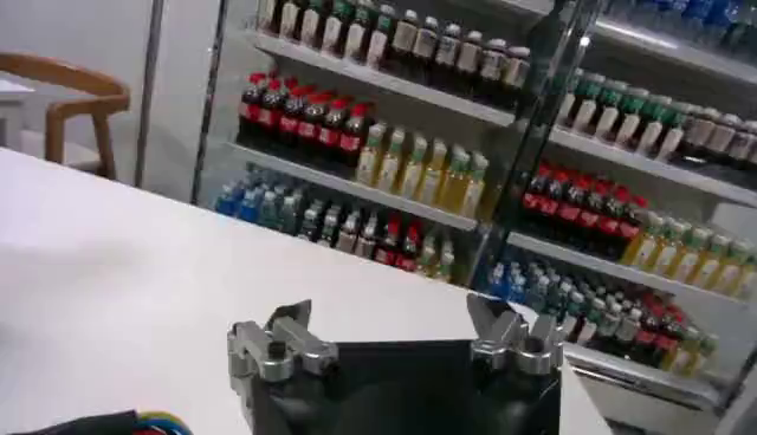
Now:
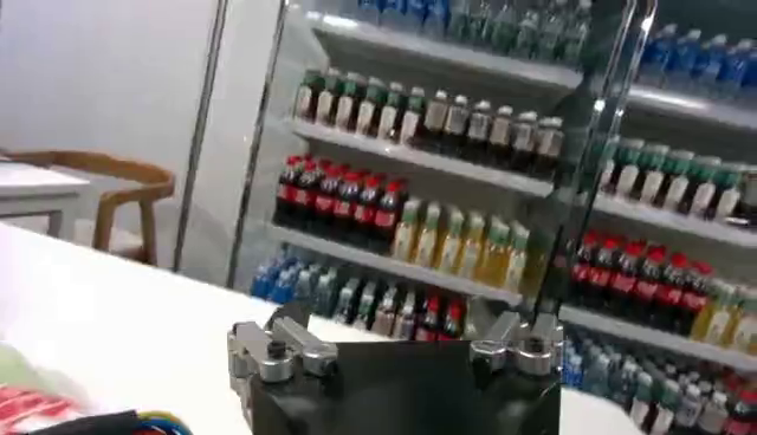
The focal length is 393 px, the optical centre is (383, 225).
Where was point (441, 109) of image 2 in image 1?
[410, 30]
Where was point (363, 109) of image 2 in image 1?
[330, 25]
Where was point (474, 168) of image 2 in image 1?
[440, 95]
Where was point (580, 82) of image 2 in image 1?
[551, 9]
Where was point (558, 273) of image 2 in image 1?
[511, 202]
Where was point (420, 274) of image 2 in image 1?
[383, 199]
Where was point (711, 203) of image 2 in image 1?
[657, 141]
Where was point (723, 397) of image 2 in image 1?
[639, 313]
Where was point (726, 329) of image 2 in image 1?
[651, 256]
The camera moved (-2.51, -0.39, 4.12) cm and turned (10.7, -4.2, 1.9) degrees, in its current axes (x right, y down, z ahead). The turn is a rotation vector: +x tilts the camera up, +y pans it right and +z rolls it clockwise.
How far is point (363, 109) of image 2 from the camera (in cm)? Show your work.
Same point in image 1: (330, 25)
Lens distortion: small
Without the rotation = (330, 25) rotated by (-10.7, 4.2, -1.9) degrees = (357, 113)
Disparity in x = 357 - 363 = -6 px, too small to triangulate
Estimated depth ≈ 127.3 cm
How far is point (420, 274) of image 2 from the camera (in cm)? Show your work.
Same point in image 1: (383, 199)
Lens distortion: small
Without the rotation = (383, 199) rotated by (-10.7, 4.2, -1.9) degrees = (412, 272)
Disparity in x = 412 - 420 = -8 px, too small to triangulate
Estimated depth ≈ 125.1 cm
